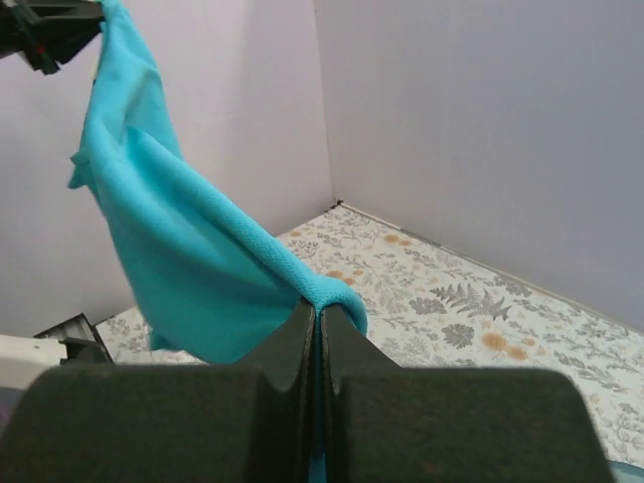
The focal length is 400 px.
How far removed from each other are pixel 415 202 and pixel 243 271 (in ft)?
2.88

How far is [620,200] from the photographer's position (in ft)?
2.10

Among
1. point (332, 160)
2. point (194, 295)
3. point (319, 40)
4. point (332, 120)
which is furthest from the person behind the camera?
point (332, 160)

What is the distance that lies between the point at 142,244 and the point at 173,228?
0.03 meters

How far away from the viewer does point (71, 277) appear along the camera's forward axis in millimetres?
812

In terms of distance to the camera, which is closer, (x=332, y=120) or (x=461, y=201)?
(x=461, y=201)

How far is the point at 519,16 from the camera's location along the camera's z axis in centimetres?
64.1

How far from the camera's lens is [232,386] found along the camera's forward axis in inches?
1.28

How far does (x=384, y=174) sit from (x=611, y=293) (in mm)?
555

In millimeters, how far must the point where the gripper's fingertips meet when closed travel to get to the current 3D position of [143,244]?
108

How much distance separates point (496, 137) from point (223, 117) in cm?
58.7

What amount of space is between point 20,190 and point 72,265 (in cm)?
17.6

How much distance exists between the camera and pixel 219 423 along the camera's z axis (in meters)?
0.03

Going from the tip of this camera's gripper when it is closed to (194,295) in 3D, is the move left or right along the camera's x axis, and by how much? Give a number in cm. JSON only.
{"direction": "left", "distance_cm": 6.0}

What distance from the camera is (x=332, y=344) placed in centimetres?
9.1

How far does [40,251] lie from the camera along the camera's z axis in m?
0.76

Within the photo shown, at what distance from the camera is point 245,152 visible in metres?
0.97

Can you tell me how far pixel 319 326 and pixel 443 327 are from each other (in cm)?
66.9

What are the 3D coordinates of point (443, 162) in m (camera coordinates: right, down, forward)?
(0.268, -0.185, 0.876)

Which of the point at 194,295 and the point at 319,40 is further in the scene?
the point at 319,40

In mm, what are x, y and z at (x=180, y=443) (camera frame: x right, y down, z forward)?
(-11, 15, 29)

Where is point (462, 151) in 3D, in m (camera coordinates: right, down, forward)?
(0.294, -0.199, 0.828)

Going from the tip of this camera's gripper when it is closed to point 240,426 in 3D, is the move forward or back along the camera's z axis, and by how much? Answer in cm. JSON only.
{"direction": "back", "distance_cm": 11.7}

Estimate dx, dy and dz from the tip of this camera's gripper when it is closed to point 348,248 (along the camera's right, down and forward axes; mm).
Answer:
(66, -14, 834)

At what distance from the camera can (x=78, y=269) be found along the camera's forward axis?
814mm

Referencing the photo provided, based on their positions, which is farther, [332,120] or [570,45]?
[332,120]

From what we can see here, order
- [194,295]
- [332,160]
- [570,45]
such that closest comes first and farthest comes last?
[194,295], [570,45], [332,160]
